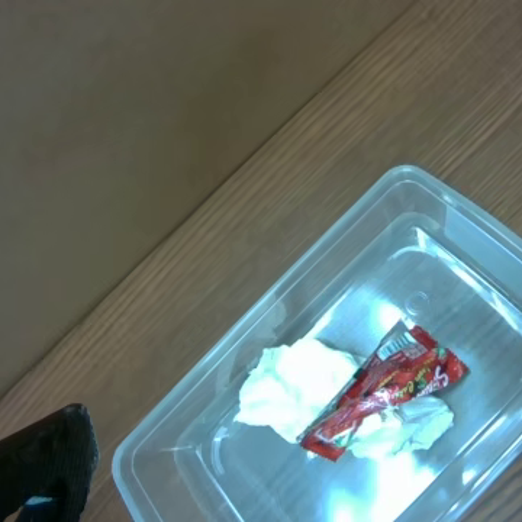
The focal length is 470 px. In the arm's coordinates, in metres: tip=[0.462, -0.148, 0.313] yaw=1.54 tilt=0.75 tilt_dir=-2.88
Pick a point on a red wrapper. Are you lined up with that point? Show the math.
Red wrapper: pixel (413, 367)
Going straight down, the gripper lands at: (414, 406)
Offset right in the image ≈ 0.001 m
Offset up in the image ≈ 0.028 m
Image right, in the arm's axes = (cos(yaw), sin(yaw)) = (cos(1.54), sin(1.54)) = (0.031, 1.000)
Image up, in the arm's axes = (-sin(yaw), cos(yaw)) = (-1.000, 0.031)
Move = offset right × image right + offset up × image up = 0.001 × (0.031, 1.000) + 0.028 × (-1.000, 0.031) = (-0.028, 0.002) m
New position = tip + move = (0.462, -0.148) + (-0.028, 0.002) = (0.434, -0.146) m
Length of the move = √((-0.028)² + 0.002²) = 0.028 m
Lined up (within 0.02 m)? 0.028 ≥ 0.02, so no
